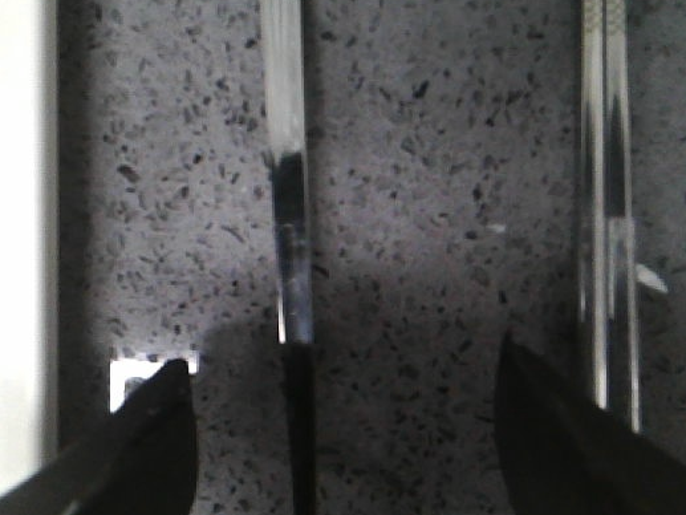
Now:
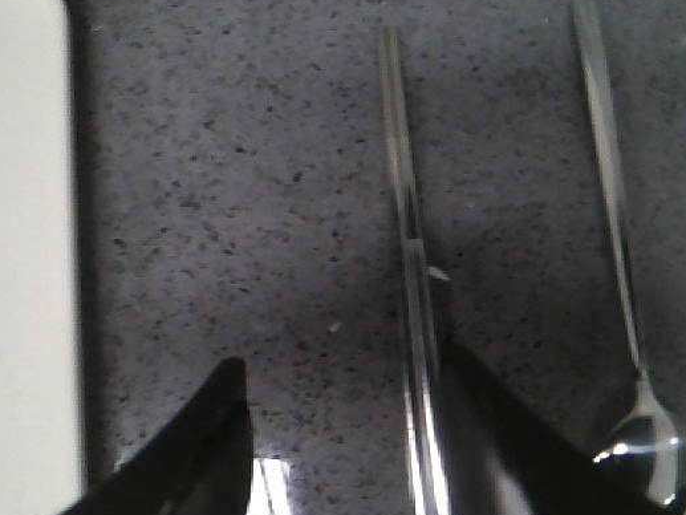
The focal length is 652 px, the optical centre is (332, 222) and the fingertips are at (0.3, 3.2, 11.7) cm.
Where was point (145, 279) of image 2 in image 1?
[164, 235]
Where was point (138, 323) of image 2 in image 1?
[151, 303]
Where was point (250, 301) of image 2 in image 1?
[329, 289]
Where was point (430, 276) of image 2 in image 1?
[638, 281]
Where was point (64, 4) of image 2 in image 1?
out of view
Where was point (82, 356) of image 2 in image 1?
[56, 328]
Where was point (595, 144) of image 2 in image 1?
out of view
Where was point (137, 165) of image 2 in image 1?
[160, 46]
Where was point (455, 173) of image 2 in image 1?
out of view
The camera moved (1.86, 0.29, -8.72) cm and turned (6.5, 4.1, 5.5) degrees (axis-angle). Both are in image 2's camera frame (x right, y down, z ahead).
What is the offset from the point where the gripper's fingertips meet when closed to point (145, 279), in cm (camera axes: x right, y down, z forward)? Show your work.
Same point in image 1: (164, 235)
Lens distortion: small
With the camera's turn undone = (164, 235) rotated by (-6.5, -4.1, -5.5) degrees = (117, 329)
Disparity in y = 329 - 279 = 50 px
Pixels from centre = 329 - 222 = 107 px
Depth = (focal length * move down - pixels from centre * move ahead) / disparity = (652 * 0.29 - 107 * (-8.72)) / 50 = (189.08 - (-933.04)) / 50 = 1122.12 / 50 = 22.4 cm
Right of the camera = (x - centre x) * depth / focal length = (145 - 332) * 22.4 / 652 = -6.4 cm
Down from the camera = (y - centre y) * depth / focal length = (279 - 222) * 22.4 / 652 = 2.0 cm
From the fingertips = (right, down, depth) - fingertips = (-6.4, 2.0, 22.4) - (0.3, 3.2, 11.7) = (-6.7, -1.2, 10.7) cm
Would the fingertips close on that exact spot? no
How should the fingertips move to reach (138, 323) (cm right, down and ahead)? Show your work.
Same point in image 1: (151, 303)
Lens distortion: small
With the camera's turn undone = (151, 303) rotated by (-6.5, -4.1, -5.5) degrees = (108, 402)
Disparity in y = 402 - 323 = 79 px
Pixels from centre = 402 - 222 = 180 px
Depth = (focal length * move down - pixels from centre * move ahead) / disparity = (652 * 0.29 - 180 * (-8.72)) / 79 = (189.08 - (-1569.6)) / 79 = 1758.68 / 79 = 22.3 cm
Right of the camera = (x - centre x) * depth / focal length = (138 - 332) * 22.3 / 652 = -6.6 cm
Down from the camera = (y - centre y) * depth / focal length = (323 - 222) * 22.3 / 652 = 3.5 cm
From the fingertips = (right, down, depth) - fingertips = (-6.6, 3.5, 22.3) - (0.3, 3.2, 11.7) = (-6.9, 0.3, 10.6) cm
Would the fingertips close on that exact spot? no
